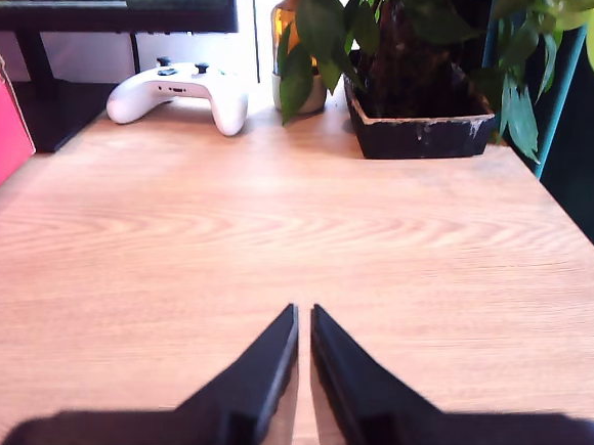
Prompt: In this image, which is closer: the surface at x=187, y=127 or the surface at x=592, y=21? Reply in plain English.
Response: The closer one is the surface at x=592, y=21.

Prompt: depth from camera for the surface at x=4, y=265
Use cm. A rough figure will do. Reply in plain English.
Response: Looks like 33 cm.

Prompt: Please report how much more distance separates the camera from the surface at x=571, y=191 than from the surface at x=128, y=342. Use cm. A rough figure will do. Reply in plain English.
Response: That's about 32 cm.

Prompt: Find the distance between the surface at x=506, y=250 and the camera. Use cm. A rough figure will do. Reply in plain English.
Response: Estimated at 33 cm.

